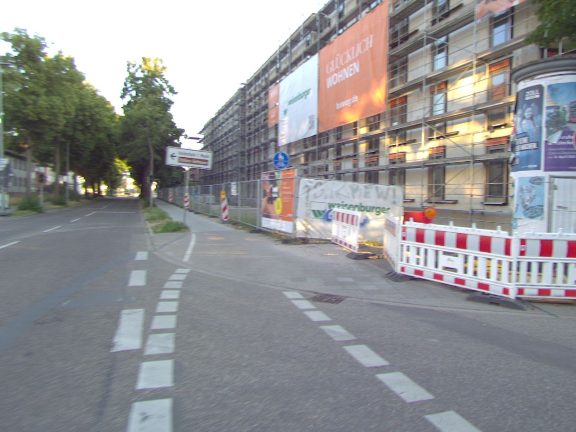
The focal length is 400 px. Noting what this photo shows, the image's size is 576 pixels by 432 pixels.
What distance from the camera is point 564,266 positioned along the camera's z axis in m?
7.06

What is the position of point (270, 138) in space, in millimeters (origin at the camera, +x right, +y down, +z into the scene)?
(-1733, -7733, 41228)

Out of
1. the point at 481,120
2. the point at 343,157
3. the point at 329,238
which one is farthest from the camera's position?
the point at 343,157

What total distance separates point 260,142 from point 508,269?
39.3 metres

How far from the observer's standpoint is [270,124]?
4495 centimetres

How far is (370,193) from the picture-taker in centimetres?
1228

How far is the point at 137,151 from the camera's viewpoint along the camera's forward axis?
129ft

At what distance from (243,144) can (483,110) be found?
44664 mm

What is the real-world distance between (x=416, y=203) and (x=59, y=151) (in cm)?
3863

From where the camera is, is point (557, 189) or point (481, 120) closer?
point (557, 189)

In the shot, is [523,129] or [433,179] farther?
[433,179]

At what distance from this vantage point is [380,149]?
24.3 m

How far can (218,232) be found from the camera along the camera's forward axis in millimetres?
15165

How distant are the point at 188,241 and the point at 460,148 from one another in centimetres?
1309

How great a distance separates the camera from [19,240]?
12255 mm

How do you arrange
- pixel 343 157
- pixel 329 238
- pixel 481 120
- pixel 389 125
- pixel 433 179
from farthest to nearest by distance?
pixel 343 157 → pixel 389 125 → pixel 433 179 → pixel 481 120 → pixel 329 238

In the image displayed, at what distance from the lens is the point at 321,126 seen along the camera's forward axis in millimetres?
29629

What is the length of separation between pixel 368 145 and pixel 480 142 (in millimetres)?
8475

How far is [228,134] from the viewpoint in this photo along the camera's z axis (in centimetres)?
6540

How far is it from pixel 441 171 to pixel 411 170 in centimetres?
226

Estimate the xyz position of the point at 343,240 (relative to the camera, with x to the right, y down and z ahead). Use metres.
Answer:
(1.53, 0.66, 10.98)

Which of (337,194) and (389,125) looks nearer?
(337,194)

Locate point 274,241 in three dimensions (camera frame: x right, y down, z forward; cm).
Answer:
(-40, 77, 1244)
